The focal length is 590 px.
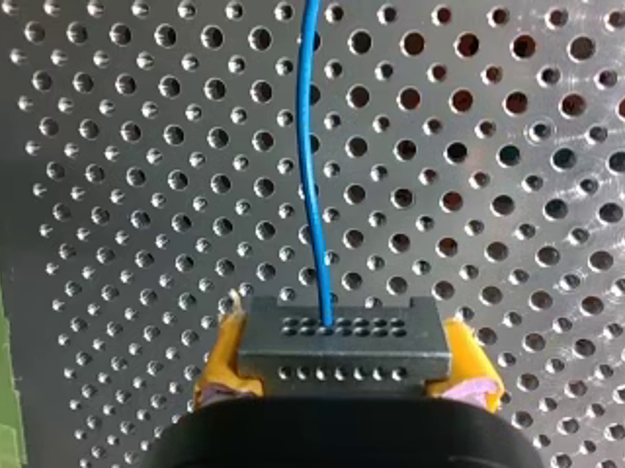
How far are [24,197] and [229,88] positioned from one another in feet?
0.391

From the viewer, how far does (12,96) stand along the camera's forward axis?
271 mm

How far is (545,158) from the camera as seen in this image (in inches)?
8.88

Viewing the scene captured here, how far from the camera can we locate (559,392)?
0.256 meters

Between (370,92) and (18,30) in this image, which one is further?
(18,30)

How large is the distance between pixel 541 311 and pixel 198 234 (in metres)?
0.156

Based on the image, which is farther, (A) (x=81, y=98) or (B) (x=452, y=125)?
(A) (x=81, y=98)

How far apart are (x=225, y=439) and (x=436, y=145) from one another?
0.180 meters

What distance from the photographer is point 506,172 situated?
231 millimetres

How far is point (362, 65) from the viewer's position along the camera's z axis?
23.0 centimetres

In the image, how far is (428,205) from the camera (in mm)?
242

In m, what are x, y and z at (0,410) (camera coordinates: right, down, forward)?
(-0.177, 0.100, 0.340)

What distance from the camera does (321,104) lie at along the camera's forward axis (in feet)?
0.785

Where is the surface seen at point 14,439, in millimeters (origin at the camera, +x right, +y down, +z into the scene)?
(-172, 119, 346)

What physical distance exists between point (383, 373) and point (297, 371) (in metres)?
0.016

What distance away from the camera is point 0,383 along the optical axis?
1.092 ft

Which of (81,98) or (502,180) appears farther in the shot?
(81,98)
